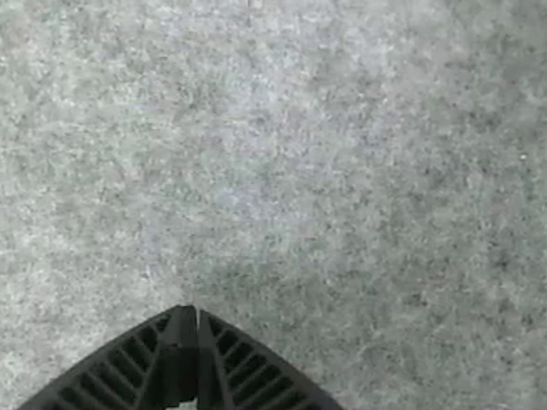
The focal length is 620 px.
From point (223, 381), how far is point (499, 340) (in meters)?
0.065

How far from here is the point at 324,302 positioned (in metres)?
0.137

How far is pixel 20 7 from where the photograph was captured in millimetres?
146

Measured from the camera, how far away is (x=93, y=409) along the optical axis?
95mm

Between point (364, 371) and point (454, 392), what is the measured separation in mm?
19

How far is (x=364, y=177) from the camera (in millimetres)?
141

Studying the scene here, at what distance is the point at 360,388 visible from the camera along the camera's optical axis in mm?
135

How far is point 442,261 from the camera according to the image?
0.139 metres

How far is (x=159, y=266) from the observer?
0.452 ft

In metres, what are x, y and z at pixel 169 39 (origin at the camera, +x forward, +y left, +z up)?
(0.145, 0.024, 0.038)

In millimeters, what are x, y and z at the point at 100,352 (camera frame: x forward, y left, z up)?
(109, 31, -26)

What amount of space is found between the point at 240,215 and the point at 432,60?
0.056 metres

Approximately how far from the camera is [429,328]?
13.7 cm

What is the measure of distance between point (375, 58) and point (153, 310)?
0.076 meters

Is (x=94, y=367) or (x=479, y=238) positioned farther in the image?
(x=479, y=238)

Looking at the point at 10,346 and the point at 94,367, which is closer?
the point at 94,367

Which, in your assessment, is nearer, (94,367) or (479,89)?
(94,367)

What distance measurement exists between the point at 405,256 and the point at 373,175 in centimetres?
1.9

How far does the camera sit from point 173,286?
0.450 ft

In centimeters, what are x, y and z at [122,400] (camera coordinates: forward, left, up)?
(9.8, 2.4, -3.2)

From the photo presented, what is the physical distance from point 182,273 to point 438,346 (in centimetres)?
5.8
